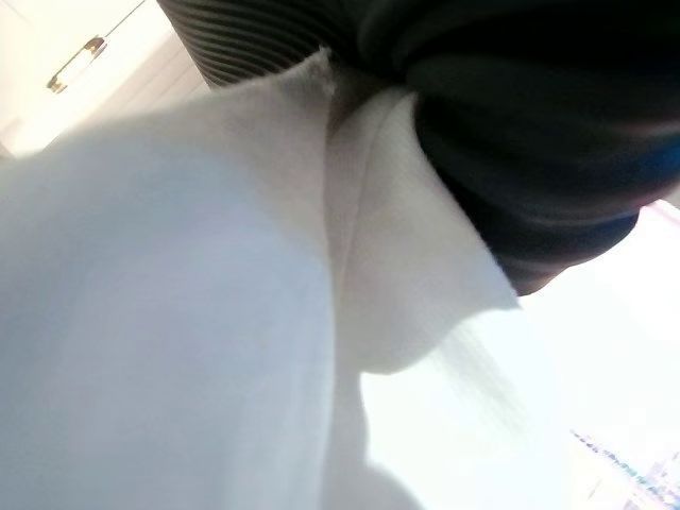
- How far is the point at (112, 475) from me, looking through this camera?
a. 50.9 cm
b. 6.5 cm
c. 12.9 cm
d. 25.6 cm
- b.
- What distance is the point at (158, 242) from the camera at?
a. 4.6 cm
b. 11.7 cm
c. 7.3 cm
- c.
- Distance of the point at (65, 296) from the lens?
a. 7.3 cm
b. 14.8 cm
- a.
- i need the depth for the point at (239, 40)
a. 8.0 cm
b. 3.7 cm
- a.
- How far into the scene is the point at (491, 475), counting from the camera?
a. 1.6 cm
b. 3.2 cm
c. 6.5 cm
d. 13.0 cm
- c.
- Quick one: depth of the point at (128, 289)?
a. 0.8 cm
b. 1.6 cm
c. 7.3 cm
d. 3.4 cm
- c.
